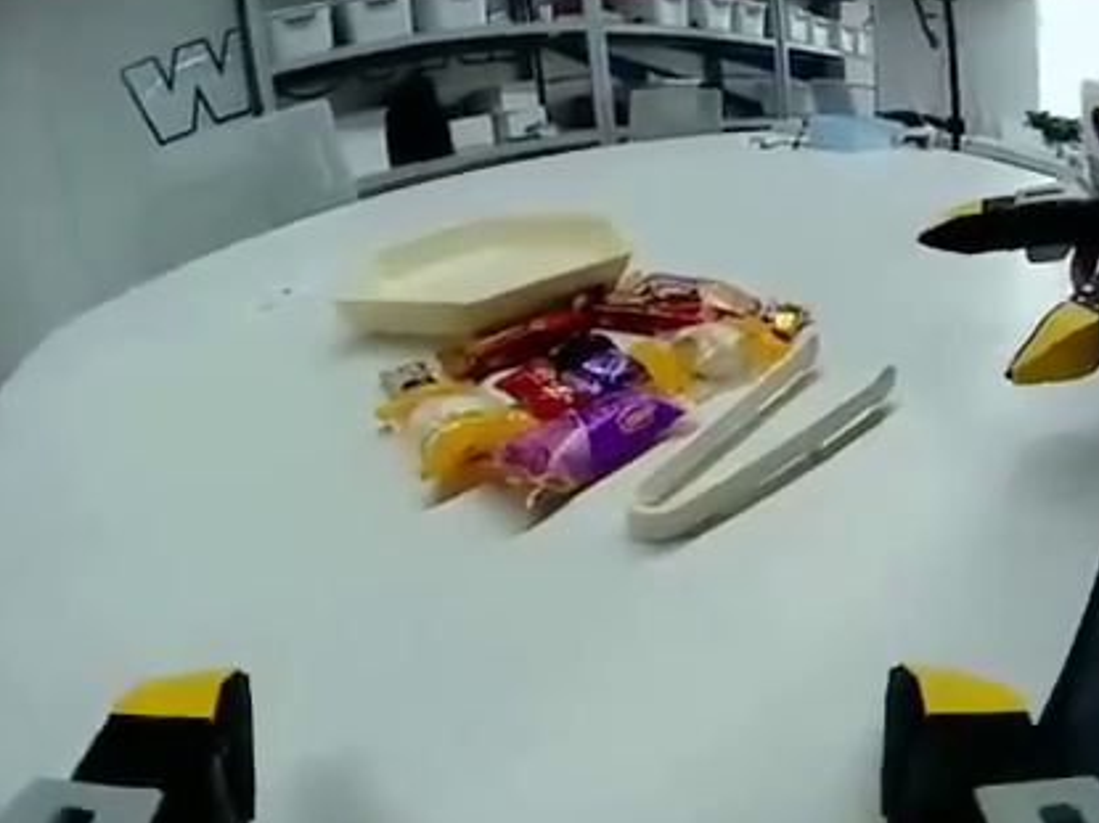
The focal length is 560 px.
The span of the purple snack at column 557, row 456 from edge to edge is 2.7 cm.
